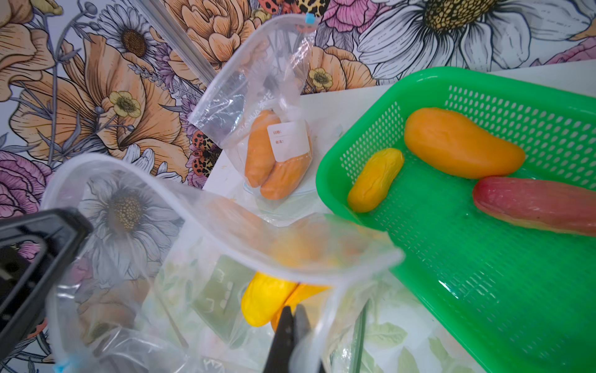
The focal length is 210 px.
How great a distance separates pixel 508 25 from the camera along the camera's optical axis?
0.324 m

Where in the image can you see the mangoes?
(268, 300)

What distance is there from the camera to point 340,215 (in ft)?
0.972

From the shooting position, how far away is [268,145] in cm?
41.1

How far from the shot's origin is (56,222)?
9.8cm

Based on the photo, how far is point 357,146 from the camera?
0.359 m

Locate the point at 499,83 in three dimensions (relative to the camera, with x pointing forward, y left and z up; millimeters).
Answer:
(261, -260, 131)

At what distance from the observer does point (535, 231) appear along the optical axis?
26.3 cm

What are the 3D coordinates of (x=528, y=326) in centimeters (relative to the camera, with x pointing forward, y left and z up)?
(23.5, -26.7, -13.8)

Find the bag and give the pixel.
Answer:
(225, 238)

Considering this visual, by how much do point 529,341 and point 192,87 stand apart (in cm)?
83.7

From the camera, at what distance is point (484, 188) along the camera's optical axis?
0.272 meters

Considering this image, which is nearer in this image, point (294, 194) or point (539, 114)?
point (539, 114)

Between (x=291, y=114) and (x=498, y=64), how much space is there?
0.381 meters

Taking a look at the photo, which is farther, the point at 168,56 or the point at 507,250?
the point at 168,56

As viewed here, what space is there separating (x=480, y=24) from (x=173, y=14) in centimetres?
66.4

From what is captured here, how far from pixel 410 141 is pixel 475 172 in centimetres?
9.5

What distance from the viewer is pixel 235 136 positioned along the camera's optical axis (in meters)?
0.324

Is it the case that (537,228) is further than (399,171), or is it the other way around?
(399,171)
